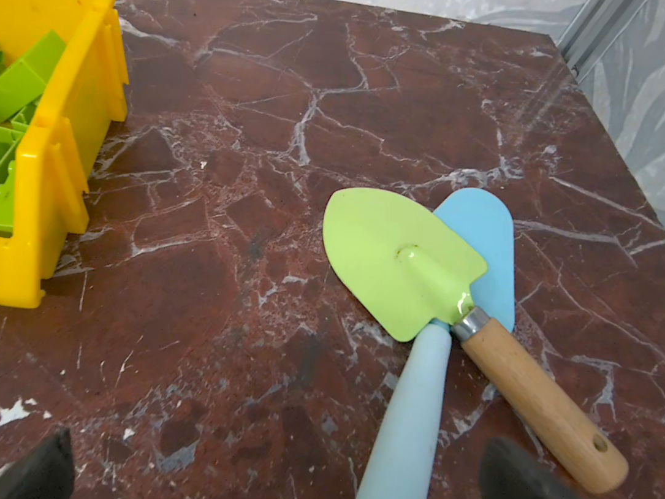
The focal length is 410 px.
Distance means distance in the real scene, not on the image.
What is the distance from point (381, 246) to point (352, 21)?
0.258 metres

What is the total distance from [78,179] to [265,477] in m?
0.163

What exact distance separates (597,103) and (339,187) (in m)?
0.366

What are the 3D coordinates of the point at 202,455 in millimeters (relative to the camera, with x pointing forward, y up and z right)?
(186, -86, -60)

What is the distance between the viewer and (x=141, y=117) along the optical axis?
276 millimetres

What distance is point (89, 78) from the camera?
20.7 centimetres

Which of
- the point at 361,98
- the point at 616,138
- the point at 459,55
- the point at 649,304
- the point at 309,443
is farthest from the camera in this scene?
the point at 616,138

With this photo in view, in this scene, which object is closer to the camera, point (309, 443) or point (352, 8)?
point (309, 443)

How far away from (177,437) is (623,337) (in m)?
0.262

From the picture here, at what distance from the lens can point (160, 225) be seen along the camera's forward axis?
0.237 meters

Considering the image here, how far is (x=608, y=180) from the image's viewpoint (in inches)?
14.30

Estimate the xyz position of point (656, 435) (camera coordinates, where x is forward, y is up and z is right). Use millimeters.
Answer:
(254, -90, 166)

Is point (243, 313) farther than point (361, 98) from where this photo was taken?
No

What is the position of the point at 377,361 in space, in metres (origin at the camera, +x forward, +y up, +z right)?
(0.231, -0.055, 0.021)

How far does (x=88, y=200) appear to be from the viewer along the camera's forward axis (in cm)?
23.3

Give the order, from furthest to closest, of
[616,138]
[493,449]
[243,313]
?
[616,138] > [243,313] > [493,449]

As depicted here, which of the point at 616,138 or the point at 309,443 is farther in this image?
the point at 616,138

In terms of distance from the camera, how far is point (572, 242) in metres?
0.316

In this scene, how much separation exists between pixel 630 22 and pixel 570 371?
0.378 m

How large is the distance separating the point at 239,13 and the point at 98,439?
0.349m

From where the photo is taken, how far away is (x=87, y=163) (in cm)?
23.1

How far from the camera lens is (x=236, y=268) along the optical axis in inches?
9.30

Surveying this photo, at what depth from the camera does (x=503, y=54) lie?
0.435m
